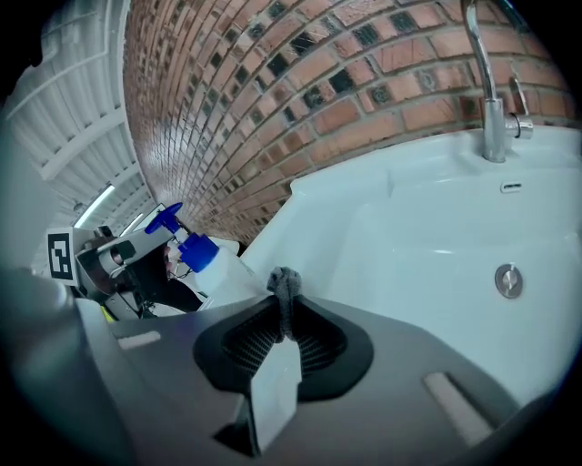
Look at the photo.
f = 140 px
> Work out which of the blue pump @ (169, 222) and pixel (221, 125) is closer to the camera.
the blue pump @ (169, 222)
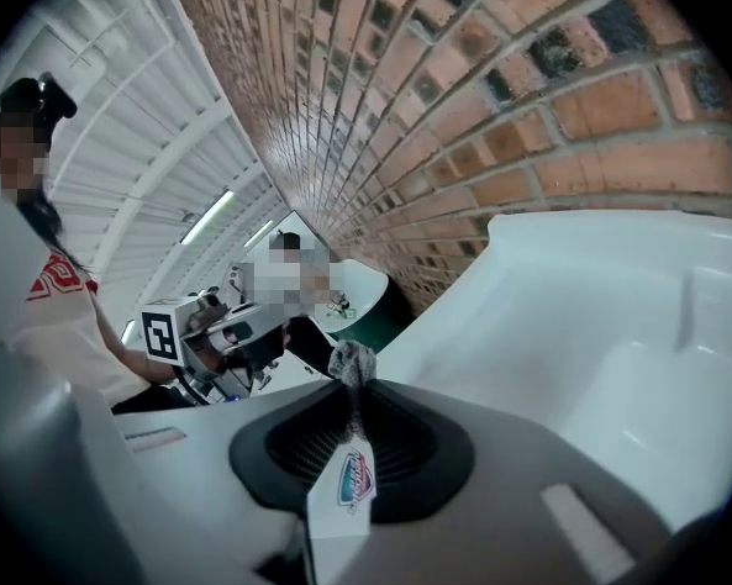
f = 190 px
> Work out which of pixel (359, 326) and the grey tuft @ (352, 359) is closer to the camera.
the grey tuft @ (352, 359)
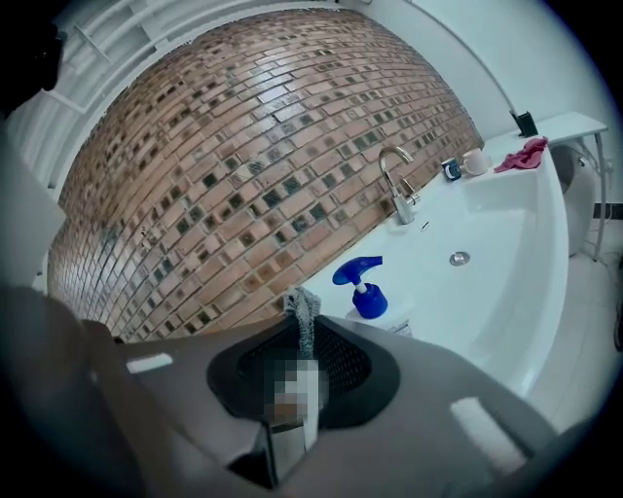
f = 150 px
> Work out which of the dispenser @ (366, 289) and pixel (363, 238) is closer to the camera.
the dispenser @ (366, 289)
